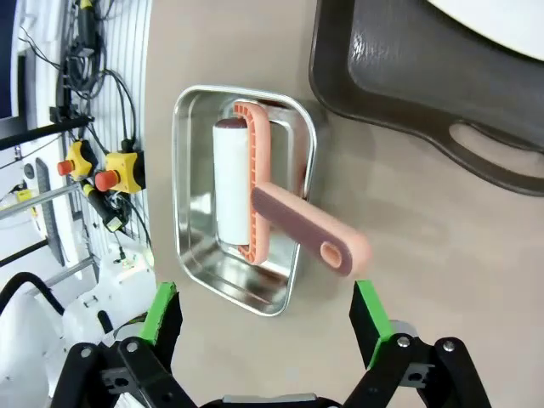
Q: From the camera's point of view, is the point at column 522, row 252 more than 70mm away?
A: Yes
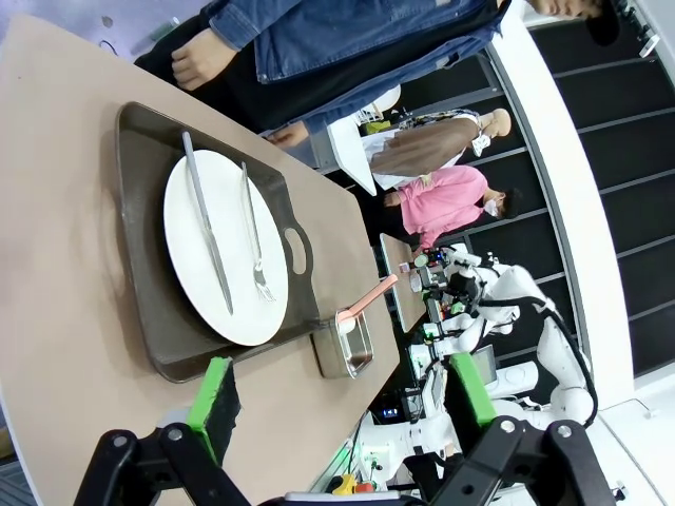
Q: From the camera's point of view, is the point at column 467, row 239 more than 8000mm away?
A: No
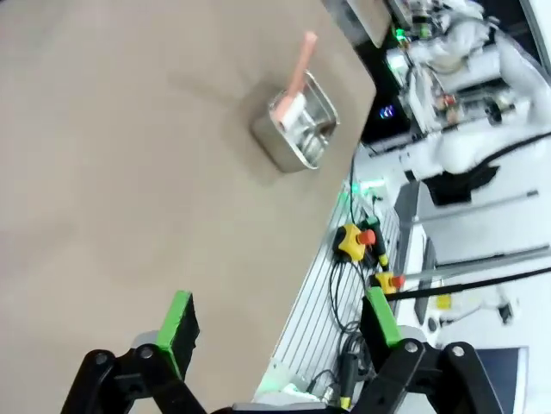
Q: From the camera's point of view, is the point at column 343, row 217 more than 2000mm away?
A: No
